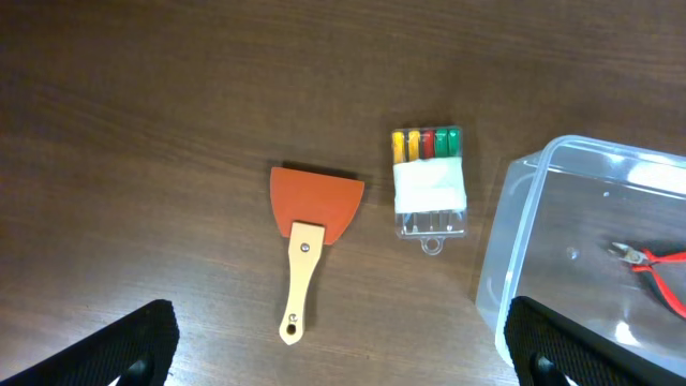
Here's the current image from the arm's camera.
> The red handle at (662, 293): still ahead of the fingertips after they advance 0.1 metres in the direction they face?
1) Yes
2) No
1
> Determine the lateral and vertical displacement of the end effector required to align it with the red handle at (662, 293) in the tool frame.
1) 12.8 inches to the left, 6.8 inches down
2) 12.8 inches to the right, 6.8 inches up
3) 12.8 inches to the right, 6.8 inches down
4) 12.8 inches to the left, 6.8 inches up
3
